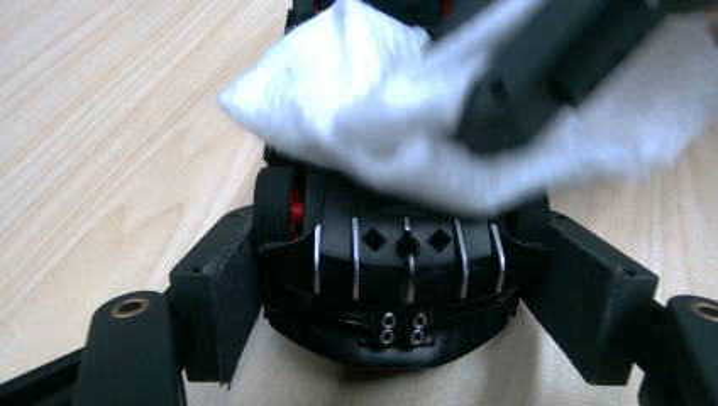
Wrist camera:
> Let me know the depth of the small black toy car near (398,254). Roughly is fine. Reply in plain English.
Roughly 3 in.
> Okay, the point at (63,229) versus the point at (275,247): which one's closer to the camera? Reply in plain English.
The point at (275,247) is the nearer one.
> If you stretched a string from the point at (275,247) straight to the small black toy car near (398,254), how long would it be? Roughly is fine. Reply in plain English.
It comes to 1 in.
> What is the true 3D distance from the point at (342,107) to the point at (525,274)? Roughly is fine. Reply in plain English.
~2 in
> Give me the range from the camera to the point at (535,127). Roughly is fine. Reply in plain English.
The depth is 3 in.
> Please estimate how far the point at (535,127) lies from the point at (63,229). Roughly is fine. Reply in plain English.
The distance is about 6 in.
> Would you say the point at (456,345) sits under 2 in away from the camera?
No
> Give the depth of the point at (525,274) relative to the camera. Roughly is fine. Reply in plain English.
Somewhere near 3 in.
